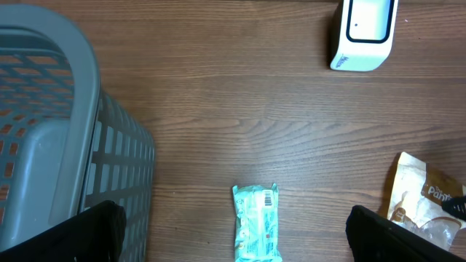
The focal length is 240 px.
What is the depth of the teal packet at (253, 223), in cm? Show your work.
True span ≈ 6.8 cm
Edge pixels: (236, 224), (277, 222)
Span in pixels = √((277 − 236)² + (224 − 222)²) = 41 px
Distance = focal length × true span ÷ span in pixels = 240 × 6.8 ÷ 41 = 39.8 cm
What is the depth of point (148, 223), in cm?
40.7
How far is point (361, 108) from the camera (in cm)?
44.1
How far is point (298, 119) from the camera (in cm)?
43.8
